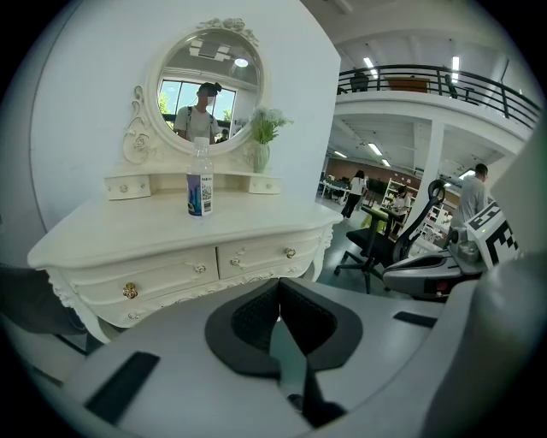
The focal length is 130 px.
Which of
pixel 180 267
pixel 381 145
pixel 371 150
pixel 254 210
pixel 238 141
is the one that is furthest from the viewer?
pixel 371 150

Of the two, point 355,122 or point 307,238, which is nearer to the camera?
point 307,238

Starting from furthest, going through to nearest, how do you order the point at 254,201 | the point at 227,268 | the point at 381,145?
the point at 381,145 > the point at 254,201 > the point at 227,268

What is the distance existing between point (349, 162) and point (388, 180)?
200.1 centimetres

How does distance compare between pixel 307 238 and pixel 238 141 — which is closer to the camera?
pixel 307 238

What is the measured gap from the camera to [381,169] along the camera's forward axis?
459.0 cm

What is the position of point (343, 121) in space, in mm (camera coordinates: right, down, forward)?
(1950, -2719, 2903)

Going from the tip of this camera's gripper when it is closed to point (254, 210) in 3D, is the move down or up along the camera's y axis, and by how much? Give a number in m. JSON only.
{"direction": "up", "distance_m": 0.074}

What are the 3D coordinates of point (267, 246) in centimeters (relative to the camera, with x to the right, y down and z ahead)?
(-1.8, 7.9, 34.3)

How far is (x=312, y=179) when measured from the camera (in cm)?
93.9

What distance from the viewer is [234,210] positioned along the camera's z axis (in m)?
0.36

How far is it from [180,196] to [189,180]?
0.697ft

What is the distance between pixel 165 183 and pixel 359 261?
68.07 inches

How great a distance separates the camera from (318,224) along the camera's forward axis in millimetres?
393

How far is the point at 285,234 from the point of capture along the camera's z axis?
34.8cm

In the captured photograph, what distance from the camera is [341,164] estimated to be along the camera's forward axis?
4.96m

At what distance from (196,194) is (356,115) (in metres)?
3.38

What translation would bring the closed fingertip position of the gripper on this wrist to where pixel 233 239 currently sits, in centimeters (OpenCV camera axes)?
(-9.4, -0.6, 15.3)

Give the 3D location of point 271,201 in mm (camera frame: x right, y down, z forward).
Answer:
(-12, -63, 502)

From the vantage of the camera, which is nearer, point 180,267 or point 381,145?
point 180,267

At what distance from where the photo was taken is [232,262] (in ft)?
0.99

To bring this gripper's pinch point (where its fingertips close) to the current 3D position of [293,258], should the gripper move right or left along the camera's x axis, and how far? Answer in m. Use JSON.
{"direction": "right", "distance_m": 0.056}

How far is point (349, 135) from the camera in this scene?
3.40 m

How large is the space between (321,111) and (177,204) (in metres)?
1.02

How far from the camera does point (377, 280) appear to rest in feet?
3.72

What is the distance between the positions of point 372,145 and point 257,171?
4.96m

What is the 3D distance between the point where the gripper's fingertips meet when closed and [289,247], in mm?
278
